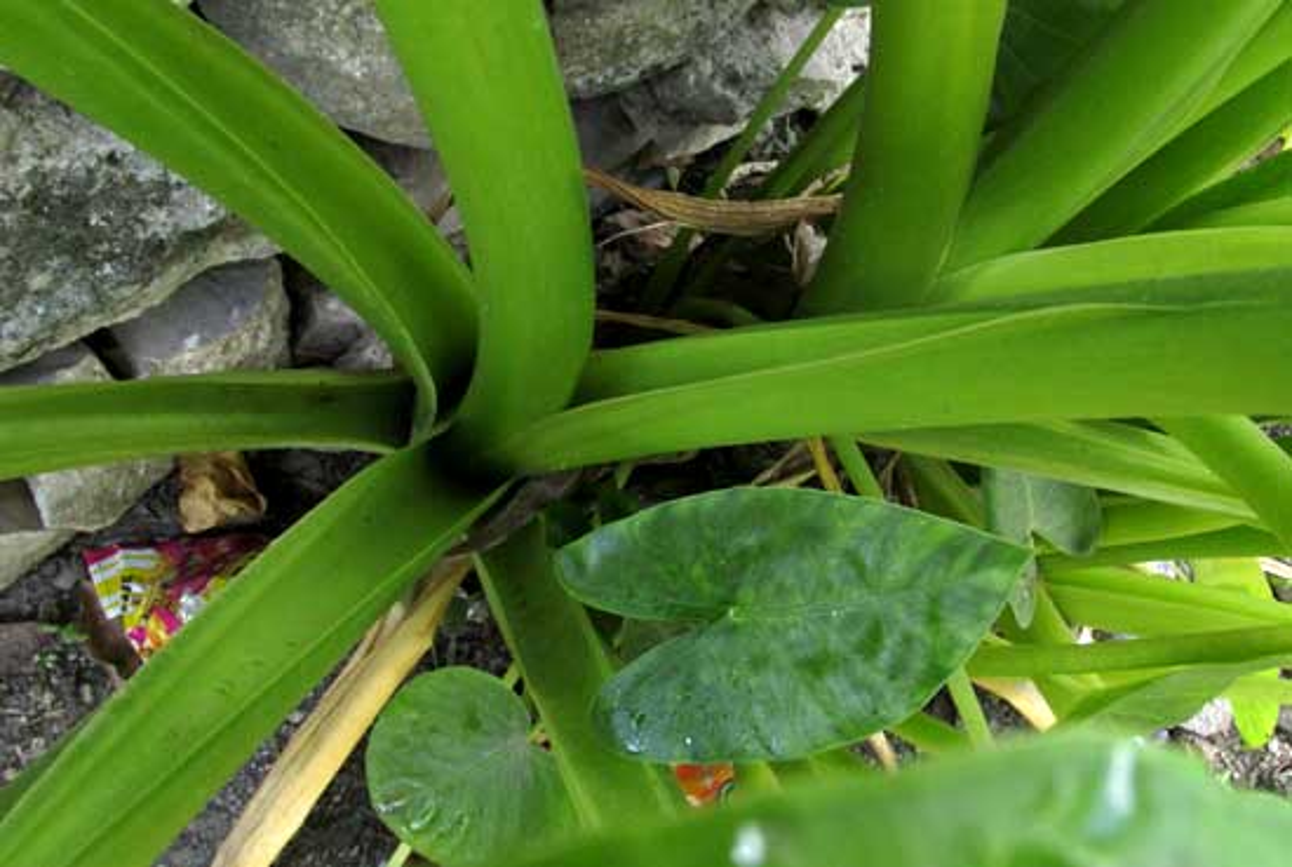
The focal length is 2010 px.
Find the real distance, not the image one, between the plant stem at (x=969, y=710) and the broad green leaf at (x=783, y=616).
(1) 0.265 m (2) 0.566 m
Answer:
(1) 0.265 m
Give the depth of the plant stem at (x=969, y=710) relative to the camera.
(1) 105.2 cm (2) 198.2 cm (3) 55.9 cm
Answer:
(1) 105.2 cm
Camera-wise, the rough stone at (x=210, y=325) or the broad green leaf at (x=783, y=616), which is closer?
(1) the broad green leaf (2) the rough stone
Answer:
(1) the broad green leaf
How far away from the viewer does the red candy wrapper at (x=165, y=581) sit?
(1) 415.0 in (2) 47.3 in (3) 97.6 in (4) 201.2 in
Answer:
(2) 47.3 in
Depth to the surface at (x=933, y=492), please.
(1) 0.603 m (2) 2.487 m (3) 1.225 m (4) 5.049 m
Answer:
(3) 1.225 m
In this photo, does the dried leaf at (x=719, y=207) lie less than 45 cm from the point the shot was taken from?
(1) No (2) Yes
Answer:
(1) No
